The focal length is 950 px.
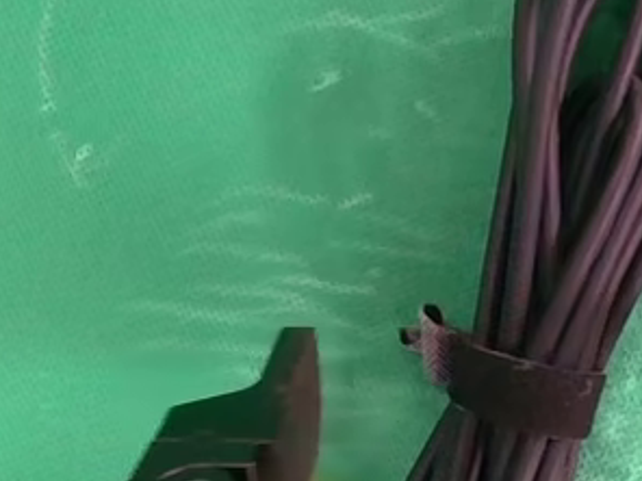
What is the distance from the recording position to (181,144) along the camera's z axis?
18.0 cm

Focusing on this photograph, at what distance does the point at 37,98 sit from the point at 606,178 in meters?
0.10

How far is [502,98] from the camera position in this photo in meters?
0.17

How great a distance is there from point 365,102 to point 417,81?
10 mm

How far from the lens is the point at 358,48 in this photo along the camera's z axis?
17.3 centimetres

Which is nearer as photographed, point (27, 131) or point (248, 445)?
point (248, 445)

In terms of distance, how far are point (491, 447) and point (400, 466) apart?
0.091ft

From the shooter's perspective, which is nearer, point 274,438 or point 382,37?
point 274,438

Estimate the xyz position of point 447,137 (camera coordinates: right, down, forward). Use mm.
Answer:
(23, -18, 172)

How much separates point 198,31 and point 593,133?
2.89 inches

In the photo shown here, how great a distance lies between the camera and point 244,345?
181mm

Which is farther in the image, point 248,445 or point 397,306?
point 397,306

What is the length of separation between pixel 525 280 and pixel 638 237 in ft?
0.07

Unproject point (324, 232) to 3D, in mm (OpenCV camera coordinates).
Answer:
(1, -1, 177)

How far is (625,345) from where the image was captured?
0.553 feet

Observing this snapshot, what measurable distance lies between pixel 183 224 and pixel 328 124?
3.3 cm

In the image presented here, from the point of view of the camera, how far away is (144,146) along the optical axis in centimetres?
18.1

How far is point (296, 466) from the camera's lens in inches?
5.38

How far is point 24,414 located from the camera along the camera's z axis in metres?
0.19

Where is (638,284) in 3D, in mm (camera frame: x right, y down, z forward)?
(54, 7, 156)

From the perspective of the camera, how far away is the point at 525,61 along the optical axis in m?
0.15
